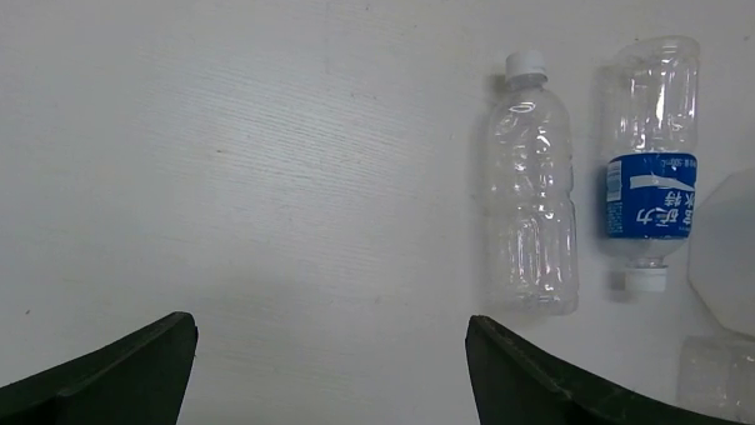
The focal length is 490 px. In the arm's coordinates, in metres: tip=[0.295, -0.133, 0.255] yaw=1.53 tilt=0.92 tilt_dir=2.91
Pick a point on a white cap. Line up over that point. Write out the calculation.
White cap: at (525, 61)
Spot straight below the gripper: (268, 295)
Offset right in the image ~ 0.205 m
Offset up in the image ~ 0.191 m
Image right, in the arm's axes = (cos(yaw), sin(yaw)) = (cos(1.53), sin(1.53)) = (0.041, 0.999)
Image up, in the arm's axes = (-sin(yaw), cos(yaw)) = (-0.999, 0.041)
Move = offset right * image right + offset up * image up = 0.205 * (0.041, 0.999) + 0.191 * (-0.999, 0.041) = (-0.182, 0.213) m
Target = tip + move = (0.295, -0.133) + (-0.182, 0.213) = (0.113, 0.080) m
Length of the move = sqrt((-0.182)**2 + 0.213**2) = 0.280 m
Lined up to begin with (within 0.02 m)? 0.280 >= 0.02, so no
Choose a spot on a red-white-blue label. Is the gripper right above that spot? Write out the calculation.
Red-white-blue label: at (650, 184)
Spot straight below the gripper: (268, 295)
Offset right in the image ~ 0.298 m
Offset up in the image ~ 0.088 m
Image right, in the arm's axes = (cos(yaw), sin(yaw)) = (cos(1.53), sin(1.53)) = (0.041, 0.999)
Image up, in the arm's axes = (-sin(yaw), cos(yaw)) = (-0.999, 0.041)
Move = offset right * image right + offset up * image up = 0.298 * (0.041, 0.999) + 0.088 * (-0.999, 0.041) = (-0.076, 0.301) m
Target = tip + move = (0.295, -0.133) + (-0.076, 0.301) = (0.219, 0.168) m
Length of the move = sqrt((-0.076)**2 + 0.301**2) = 0.310 m
Lined up (within 0.02 m)? 0.310 >= 0.02, so no
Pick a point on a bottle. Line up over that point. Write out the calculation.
Bottle: at (531, 246)
Spot straight below the gripper: (268, 295)
Offset right in the image ~ 0.229 m
Offset up in the image ~ 0.040 m
Image right, in the arm's axes = (cos(yaw), sin(yaw)) = (cos(1.53), sin(1.53)) = (0.041, 0.999)
Image up, in the arm's axes = (-sin(yaw), cos(yaw)) = (-0.999, 0.041)
Move = offset right * image right + offset up * image up = 0.229 * (0.041, 0.999) + 0.040 * (-0.999, 0.041) = (-0.031, 0.230) m
Target = tip + move = (0.295, -0.133) + (-0.031, 0.230) = (0.264, 0.097) m
Length of the move = sqrt((-0.031)**2 + 0.230**2) = 0.232 m
Lined up to begin with (within 0.02 m)? 0.232 >= 0.02, so no
